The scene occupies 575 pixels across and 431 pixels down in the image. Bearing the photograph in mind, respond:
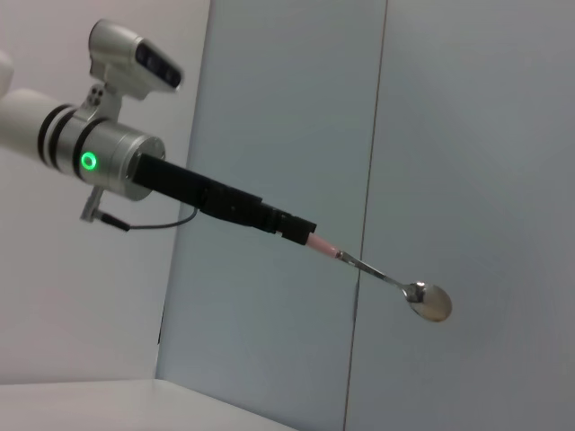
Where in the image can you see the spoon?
(386,281)

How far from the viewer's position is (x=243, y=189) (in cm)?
89.7

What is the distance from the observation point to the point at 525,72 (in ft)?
2.091

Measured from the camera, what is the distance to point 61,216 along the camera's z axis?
81.4cm

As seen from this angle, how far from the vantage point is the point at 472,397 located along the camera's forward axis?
0.599 meters

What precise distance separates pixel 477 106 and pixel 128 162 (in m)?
0.436

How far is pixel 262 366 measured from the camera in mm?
797

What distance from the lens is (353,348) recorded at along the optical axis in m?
0.707

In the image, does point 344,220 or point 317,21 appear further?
point 317,21

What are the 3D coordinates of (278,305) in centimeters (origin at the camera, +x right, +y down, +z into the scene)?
(-2.3, 13.2, 80.2)

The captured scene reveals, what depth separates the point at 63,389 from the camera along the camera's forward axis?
0.780 meters

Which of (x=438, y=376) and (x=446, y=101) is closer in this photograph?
(x=438, y=376)

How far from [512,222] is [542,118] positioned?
121 millimetres

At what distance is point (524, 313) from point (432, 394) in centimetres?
14.0

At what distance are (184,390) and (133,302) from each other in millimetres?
167

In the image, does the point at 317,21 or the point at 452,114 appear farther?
the point at 317,21

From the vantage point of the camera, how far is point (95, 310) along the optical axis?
85.7 centimetres

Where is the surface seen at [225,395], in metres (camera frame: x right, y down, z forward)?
(-0.103, 0.272, 0.832)
